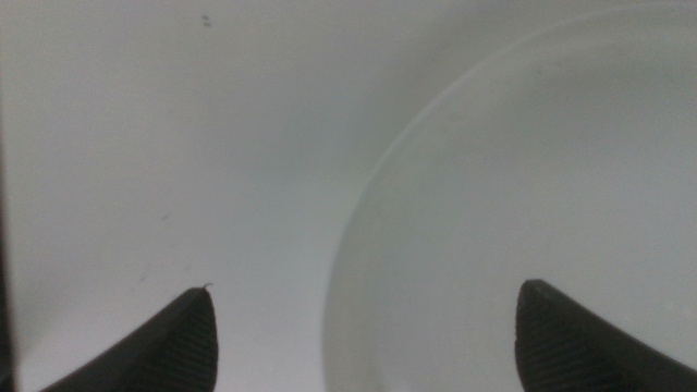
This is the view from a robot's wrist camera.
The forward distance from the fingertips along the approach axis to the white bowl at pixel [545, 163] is 46 millimeters.
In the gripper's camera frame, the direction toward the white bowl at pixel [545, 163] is up.
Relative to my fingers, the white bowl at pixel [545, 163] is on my right.
